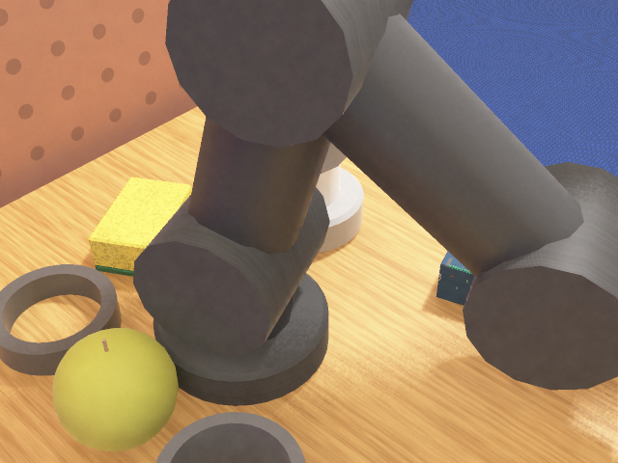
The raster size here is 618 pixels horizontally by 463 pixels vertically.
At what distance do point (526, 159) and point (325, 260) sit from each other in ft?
0.89

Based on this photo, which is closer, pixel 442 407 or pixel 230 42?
pixel 230 42

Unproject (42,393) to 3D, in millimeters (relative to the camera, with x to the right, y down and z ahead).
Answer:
(-197, 120, 592)

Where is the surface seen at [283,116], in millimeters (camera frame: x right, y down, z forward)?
(-13, -59, 410)

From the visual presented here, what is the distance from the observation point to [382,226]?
0.74m

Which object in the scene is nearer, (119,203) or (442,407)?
(442,407)

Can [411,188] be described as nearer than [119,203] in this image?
Yes

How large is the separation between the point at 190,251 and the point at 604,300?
0.815ft

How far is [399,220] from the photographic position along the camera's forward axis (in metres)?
0.74

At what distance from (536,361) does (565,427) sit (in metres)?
0.09

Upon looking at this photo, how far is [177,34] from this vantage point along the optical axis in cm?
40.4

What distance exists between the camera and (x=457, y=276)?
0.64 meters

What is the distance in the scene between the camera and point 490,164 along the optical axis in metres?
0.45

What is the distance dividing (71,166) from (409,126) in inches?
20.44

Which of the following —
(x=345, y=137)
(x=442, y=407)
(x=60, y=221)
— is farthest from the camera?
(x=60, y=221)

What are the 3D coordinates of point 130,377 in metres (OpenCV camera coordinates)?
(-0.114, 0.094, 0.512)

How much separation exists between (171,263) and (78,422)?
117 mm

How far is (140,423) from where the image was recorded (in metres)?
0.52

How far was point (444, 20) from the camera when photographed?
3093 mm

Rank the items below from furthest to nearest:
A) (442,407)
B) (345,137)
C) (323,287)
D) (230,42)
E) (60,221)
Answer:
(60,221) → (323,287) → (442,407) → (345,137) → (230,42)

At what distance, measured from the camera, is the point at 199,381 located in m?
0.57

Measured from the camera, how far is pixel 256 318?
519mm

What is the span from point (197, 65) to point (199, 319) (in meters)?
0.20
